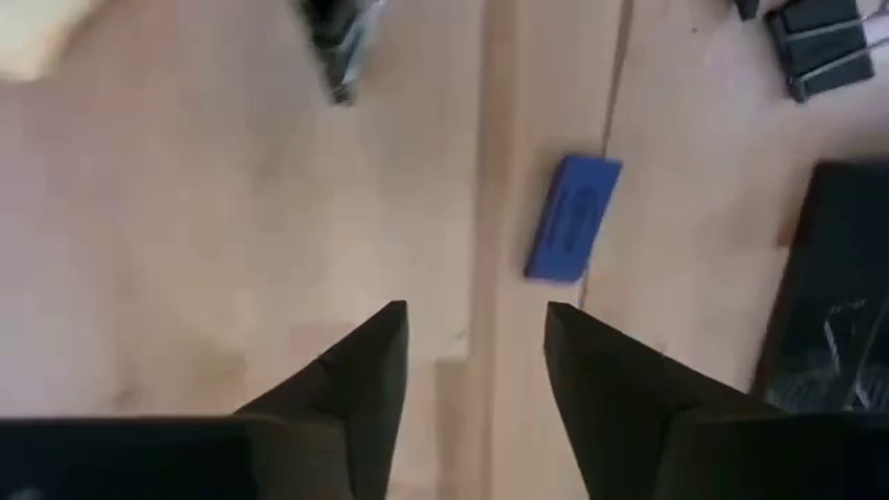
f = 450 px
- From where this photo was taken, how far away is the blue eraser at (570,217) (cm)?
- 15.8 cm
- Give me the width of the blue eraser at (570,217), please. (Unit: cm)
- 2.1 cm
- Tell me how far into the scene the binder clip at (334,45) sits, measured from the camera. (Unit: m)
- 0.104 m
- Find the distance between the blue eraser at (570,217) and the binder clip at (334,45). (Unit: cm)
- 9.5 cm
